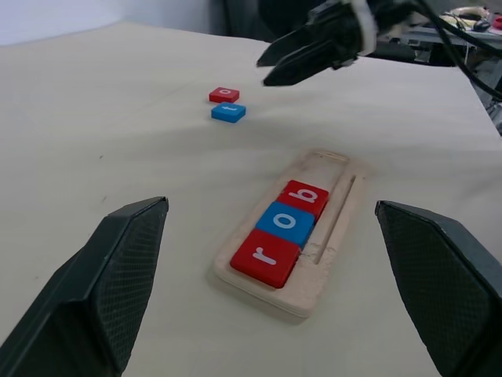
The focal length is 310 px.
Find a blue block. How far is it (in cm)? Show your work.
Pixel: (292, 224)
Edge pixels: (265, 212), (310, 232)
Apparent size = sqrt((310 - 265)^2 + (232 - 212)^2) = 49 px
Actual size ≈ 3.1 cm
Distance from the camera = focal length * actual size / apparent size = 310 * 3.1 / 49 = 19.6 cm
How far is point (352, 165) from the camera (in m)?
0.27
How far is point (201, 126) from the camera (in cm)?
33.4
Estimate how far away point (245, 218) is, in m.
0.22
